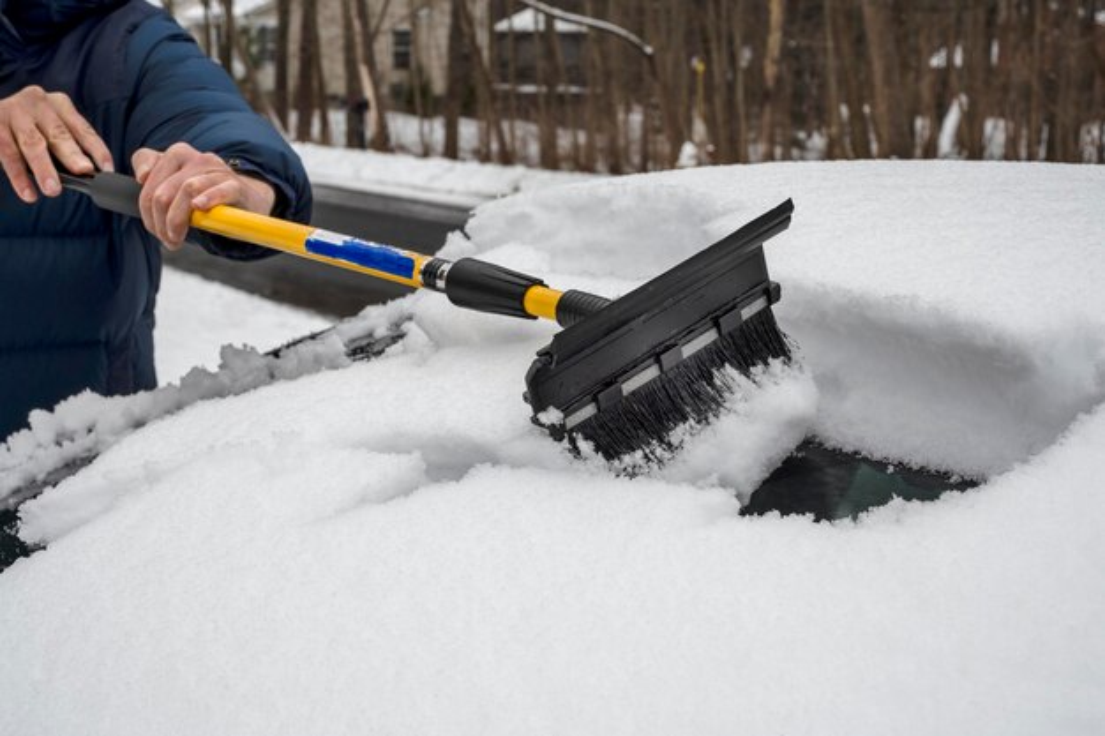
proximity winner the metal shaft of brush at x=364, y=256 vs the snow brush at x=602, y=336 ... The snow brush
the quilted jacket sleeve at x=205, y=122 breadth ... 0.17 m
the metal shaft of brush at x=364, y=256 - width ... 0.04 m
